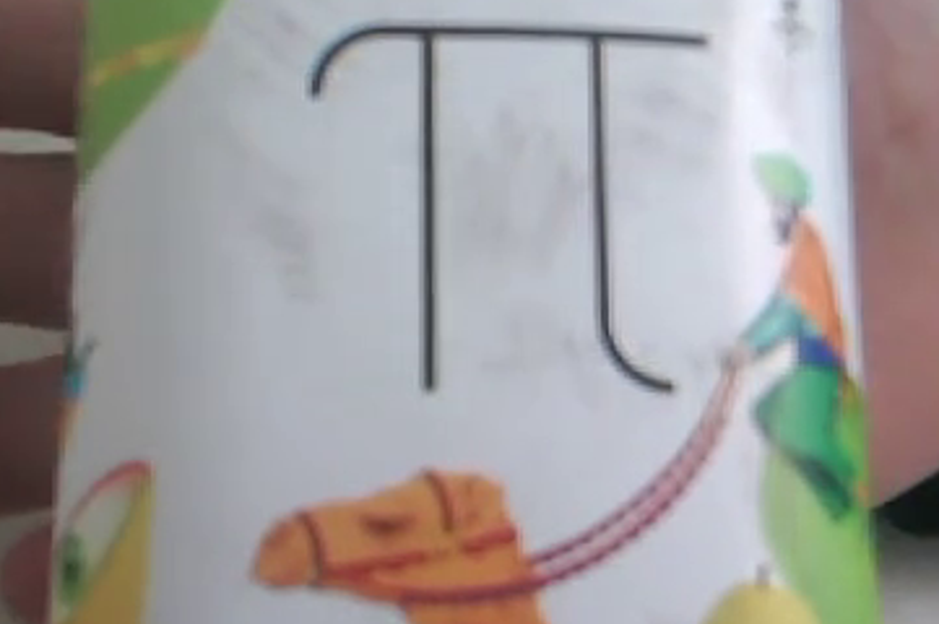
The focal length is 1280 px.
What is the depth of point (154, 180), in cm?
8.5
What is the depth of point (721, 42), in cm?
8.7
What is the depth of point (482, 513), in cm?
7.9
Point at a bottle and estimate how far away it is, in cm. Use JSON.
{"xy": [469, 445], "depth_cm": 7.9}
